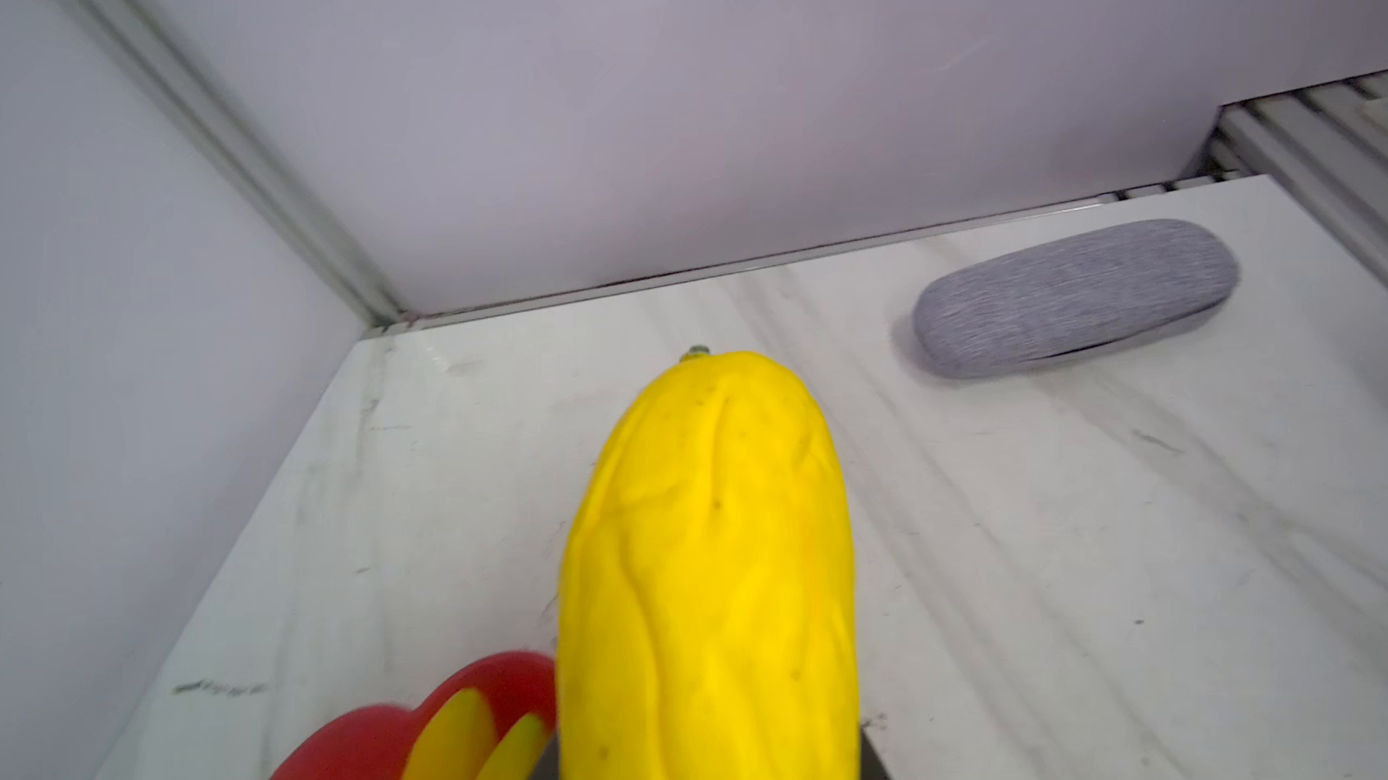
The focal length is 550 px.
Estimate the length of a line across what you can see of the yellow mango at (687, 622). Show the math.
Real size ~ 3.5 cm
Edge pixels: (560, 622), (854, 622)
Apparent size = 854 - 560 = 294 px
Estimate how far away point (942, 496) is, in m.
0.279
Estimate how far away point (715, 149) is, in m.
0.431
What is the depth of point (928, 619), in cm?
24.7
